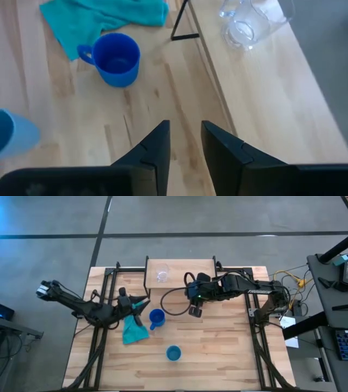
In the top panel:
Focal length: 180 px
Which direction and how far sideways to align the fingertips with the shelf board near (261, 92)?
right: 138 millimeters
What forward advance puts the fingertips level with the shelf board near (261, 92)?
187 millimeters
